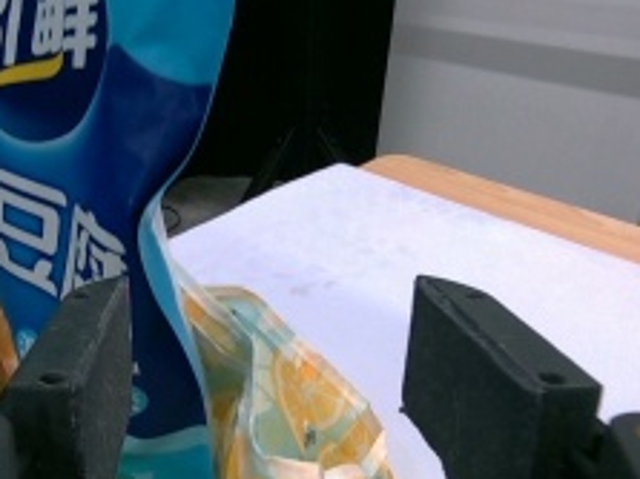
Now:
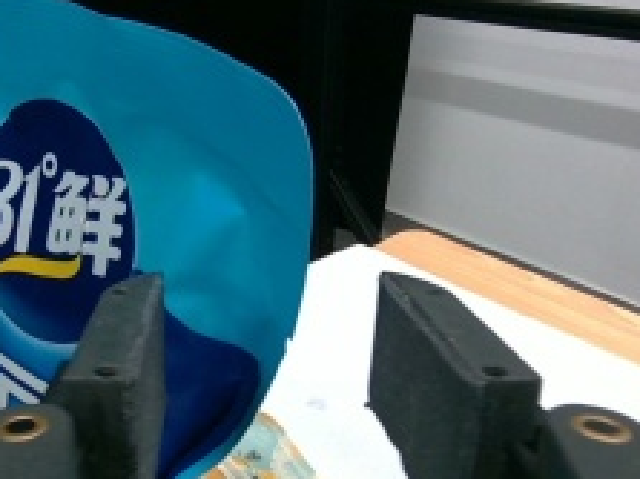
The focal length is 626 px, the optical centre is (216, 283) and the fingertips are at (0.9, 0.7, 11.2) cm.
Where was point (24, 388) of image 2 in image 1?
[19, 194]
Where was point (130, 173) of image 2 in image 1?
out of view
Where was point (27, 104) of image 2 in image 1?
out of view
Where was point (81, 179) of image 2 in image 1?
out of view
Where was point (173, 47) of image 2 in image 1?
out of view
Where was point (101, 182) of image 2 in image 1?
out of view
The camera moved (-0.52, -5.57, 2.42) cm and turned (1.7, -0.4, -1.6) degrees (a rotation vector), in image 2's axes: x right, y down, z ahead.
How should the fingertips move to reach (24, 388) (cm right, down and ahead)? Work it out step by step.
Match in image 1: (19, 194)
Lens distortion: small
With the camera's turn undone = (19, 194) rotated by (-1.7, 0.4, 1.6) degrees = (27, 208)
Shift in y = 208 − 388 = -180 px
Pixels from centre = 208 − 283 = -75 px
Depth = (focal length × move down − pixels from centre × move ahead) / shift = (626 × (-5.57) − (-75) × 2.42) / (-180) = (-3486.82 − (-181.5)) / (-180) = -3305.32 / (-180) = 18.4 cm
Right of the camera = (x − centre x) × depth / focal length = (24 − 216) × 18.4 / 626 = -5.6 cm
Down from the camera = (y − centre y) × depth / focal length = (388 − 283) × 18.4 / 626 = 3.1 cm
From the fingertips = (right, down, depth) − fingertips = (-5.6, 3.1, 18.4) − (0.9, 0.7, 11.2) = (-6.5, 2.4, 7.2) cm
Is that point where the fingertips would close? no
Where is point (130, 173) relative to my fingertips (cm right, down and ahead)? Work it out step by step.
Match in image 1: out of view, so can't triangulate
Estimated depth ≈ 15.6 cm
Right of the camera = (x − centre x) × depth / focal length = (130 − 216) × 15.6 / 626 = -2.1 cm
Down from the camera = (y − centre y) × depth / focal length = (173 − 283) × 15.6 / 626 = -2.7 cm
From the fingertips = (right, down, depth) − fingertips = (-2.1, -2.7, 15.6) − (0.9, 0.7, 11.2) = (-3.0, -3.4, 4.4) cm
Is that point where the fingertips would close? no
